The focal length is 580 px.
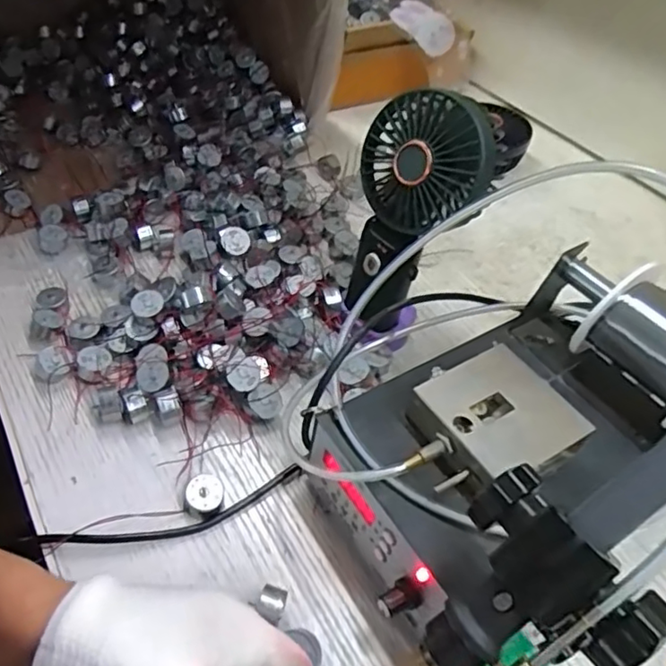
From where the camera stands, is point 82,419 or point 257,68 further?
point 257,68

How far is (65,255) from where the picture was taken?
0.461 m

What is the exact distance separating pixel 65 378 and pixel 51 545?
11.7 cm

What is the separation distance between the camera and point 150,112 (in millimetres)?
576

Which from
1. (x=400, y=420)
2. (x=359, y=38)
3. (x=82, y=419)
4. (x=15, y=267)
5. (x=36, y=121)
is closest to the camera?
(x=400, y=420)

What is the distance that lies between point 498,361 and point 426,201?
109mm

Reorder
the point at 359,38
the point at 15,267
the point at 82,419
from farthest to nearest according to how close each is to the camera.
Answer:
the point at 359,38, the point at 15,267, the point at 82,419

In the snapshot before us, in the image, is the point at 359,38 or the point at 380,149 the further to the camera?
the point at 359,38

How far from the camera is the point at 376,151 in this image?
0.395m

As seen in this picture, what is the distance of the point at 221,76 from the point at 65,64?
169 mm

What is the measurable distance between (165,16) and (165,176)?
9.10 inches

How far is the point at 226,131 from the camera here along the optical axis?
57.4cm

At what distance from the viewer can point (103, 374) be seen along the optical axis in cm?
39.1

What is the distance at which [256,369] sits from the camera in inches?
15.14

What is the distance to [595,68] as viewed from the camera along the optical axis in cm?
64.7

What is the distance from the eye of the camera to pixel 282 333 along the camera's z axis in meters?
0.413

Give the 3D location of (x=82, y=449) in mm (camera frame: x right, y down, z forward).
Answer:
(-164, 75, 368)

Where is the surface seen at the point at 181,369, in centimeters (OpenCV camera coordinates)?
(-10.9, 2.5, 40.6)

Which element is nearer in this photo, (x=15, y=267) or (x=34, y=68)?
(x=15, y=267)

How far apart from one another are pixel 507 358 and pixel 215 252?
23.6 cm

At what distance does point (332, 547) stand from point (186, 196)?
323 mm

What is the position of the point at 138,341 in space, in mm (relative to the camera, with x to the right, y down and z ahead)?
(-138, 5, 398)

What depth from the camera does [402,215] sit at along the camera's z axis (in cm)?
38.1
